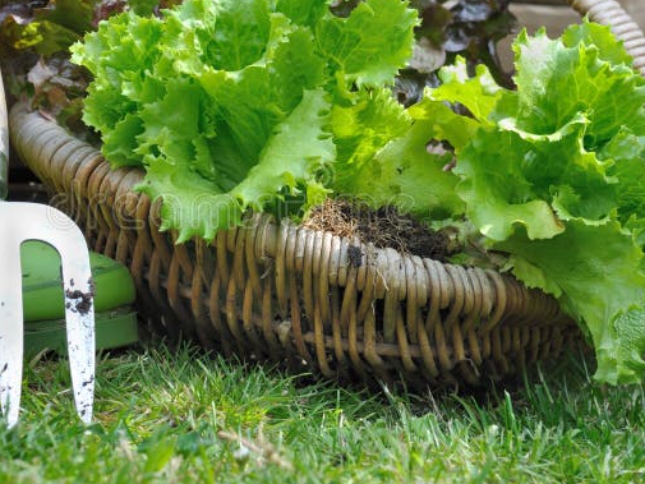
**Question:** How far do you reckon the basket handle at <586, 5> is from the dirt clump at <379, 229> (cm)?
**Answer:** 29.5

